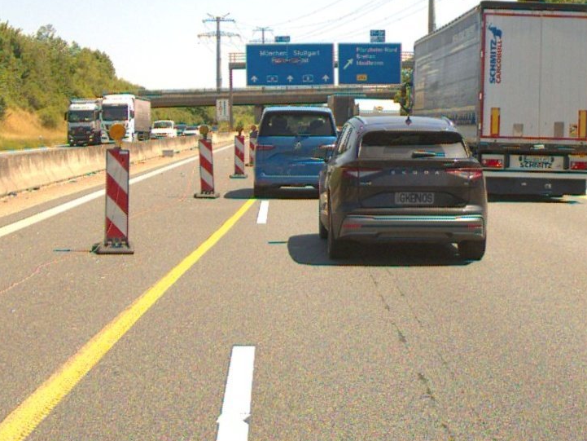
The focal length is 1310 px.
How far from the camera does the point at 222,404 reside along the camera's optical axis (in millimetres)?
7335

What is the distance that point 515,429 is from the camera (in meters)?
6.69

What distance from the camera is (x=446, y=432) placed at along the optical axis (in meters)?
6.60

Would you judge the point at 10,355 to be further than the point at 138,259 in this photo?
No

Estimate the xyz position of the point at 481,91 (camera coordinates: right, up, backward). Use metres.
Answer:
(3.88, 2.53, -26.91)

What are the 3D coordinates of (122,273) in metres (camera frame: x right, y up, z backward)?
(-1.75, -0.51, -13.68)

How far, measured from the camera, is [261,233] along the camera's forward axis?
18927mm

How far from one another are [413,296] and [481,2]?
52.0ft

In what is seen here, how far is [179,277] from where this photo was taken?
43.9ft

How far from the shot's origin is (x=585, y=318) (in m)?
10.6

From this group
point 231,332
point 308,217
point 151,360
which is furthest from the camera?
point 308,217

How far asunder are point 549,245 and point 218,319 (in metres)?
7.59

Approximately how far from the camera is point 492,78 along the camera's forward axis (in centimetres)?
2668

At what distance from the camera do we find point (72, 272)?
1372cm

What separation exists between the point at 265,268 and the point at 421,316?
3.85 meters

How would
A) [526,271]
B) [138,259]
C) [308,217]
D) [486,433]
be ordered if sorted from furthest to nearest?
[308,217] → [138,259] → [526,271] → [486,433]

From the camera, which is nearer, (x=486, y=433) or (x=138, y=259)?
(x=486, y=433)

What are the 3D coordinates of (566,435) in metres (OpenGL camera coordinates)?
(1.39, -1.04, -6.70)

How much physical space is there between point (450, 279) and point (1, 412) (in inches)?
270

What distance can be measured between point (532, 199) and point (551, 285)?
15.5m

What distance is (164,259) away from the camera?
1562cm

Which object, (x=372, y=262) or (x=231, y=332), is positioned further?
(x=372, y=262)

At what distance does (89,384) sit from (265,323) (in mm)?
2601
